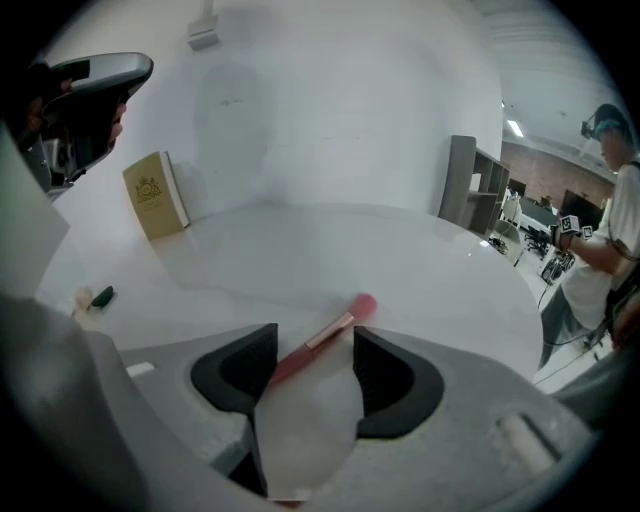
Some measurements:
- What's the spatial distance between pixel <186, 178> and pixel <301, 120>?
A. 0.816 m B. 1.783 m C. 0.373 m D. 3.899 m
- C. 0.373 m
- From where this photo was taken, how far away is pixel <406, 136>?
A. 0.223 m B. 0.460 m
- B. 0.460 m
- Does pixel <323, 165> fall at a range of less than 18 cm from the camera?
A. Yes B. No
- B. No
